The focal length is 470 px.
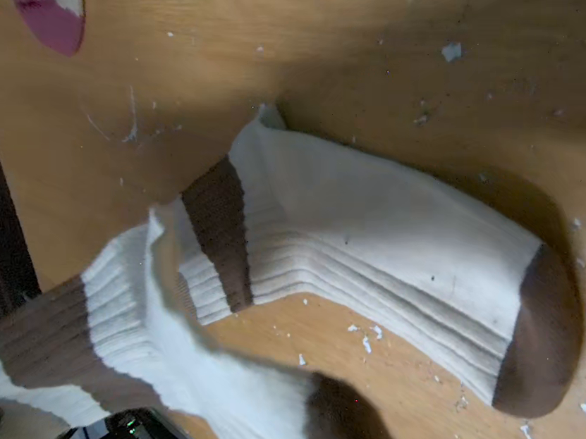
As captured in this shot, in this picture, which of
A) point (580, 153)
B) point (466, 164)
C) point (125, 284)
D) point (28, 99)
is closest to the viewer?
point (580, 153)

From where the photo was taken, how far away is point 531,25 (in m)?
0.128

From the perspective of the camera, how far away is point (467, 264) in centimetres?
15.2

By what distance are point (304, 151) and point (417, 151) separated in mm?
52

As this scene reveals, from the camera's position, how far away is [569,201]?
13.3 cm

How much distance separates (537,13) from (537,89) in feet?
0.064

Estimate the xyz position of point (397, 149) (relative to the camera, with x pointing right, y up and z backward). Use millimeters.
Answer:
(40, 24, -174)

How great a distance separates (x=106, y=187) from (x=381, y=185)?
25.8 centimetres

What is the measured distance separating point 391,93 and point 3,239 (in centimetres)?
61.0

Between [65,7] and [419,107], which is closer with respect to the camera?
[419,107]

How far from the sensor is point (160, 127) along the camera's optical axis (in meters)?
0.292

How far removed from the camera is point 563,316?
0.135m

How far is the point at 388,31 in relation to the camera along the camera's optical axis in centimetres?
16.2

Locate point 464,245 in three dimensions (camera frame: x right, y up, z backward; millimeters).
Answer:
(58, -8, -152)

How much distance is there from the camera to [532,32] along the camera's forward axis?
0.128 metres

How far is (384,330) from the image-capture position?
0.205 m

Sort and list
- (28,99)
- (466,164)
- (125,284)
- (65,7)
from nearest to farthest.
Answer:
(466,164), (125,284), (65,7), (28,99)

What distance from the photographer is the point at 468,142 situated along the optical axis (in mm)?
152

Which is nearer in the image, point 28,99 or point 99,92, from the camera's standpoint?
point 99,92

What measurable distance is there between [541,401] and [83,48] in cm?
32.5

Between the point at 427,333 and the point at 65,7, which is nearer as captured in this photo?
the point at 427,333

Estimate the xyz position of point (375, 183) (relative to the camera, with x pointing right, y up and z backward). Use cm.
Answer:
(3.3, 1.3, -17.9)

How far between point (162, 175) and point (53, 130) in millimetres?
157
